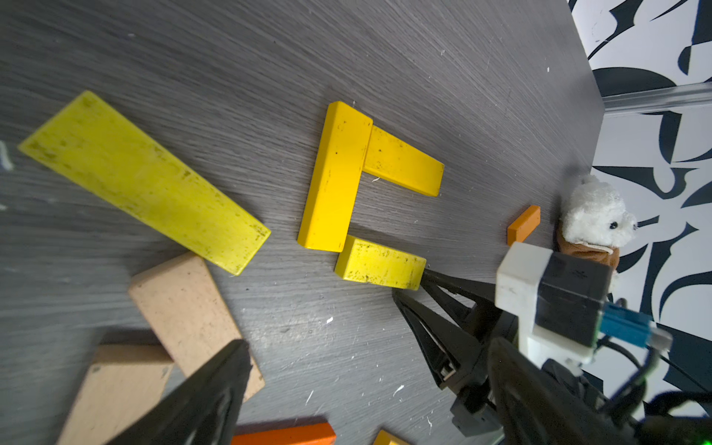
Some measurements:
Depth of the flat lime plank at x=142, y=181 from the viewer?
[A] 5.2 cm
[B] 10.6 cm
[B]
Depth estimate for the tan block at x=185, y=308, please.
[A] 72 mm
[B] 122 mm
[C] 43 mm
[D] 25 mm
[B]
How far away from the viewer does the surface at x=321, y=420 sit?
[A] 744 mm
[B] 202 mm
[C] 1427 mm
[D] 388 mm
[B]
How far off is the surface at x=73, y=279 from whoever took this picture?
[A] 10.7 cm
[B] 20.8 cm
[A]
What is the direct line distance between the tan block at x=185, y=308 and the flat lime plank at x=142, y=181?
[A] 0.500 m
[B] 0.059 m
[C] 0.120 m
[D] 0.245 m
[B]
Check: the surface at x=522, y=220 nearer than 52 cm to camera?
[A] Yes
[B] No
[A]
